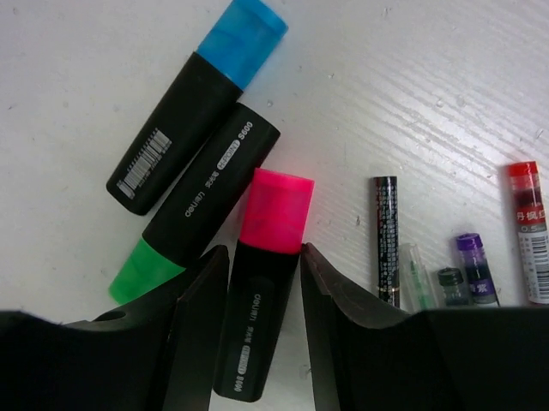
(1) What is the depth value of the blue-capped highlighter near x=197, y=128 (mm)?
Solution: Around 143 mm.
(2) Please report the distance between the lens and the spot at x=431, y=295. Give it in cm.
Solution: Around 14.6 cm.
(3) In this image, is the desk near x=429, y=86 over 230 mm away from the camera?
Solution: Nope.
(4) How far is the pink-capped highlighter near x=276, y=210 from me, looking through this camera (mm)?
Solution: Around 133 mm.
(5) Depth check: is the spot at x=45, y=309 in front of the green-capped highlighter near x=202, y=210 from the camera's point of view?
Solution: Nope.
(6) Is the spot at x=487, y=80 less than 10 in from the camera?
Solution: Yep.
